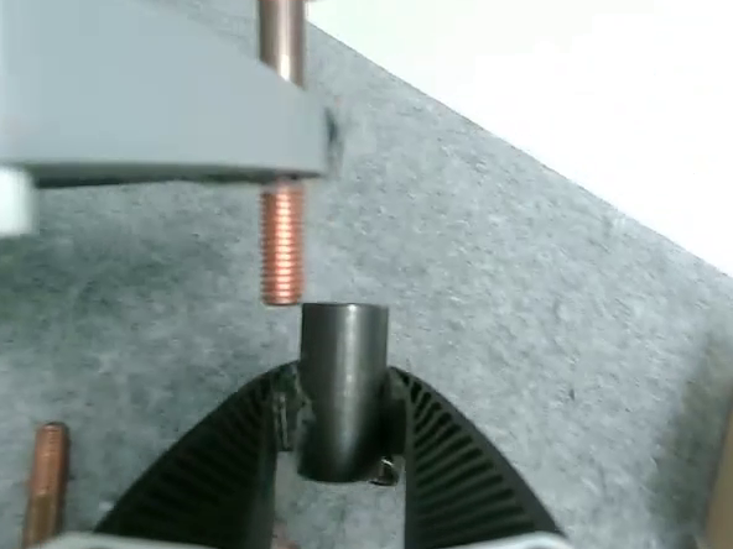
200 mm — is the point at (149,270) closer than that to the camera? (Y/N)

N

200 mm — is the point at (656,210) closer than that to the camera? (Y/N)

N

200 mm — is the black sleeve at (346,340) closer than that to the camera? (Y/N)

Y

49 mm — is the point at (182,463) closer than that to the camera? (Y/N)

N

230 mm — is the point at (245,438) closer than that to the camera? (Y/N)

Y

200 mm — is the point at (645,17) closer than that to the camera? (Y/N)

N

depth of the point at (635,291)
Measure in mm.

About 352 mm.

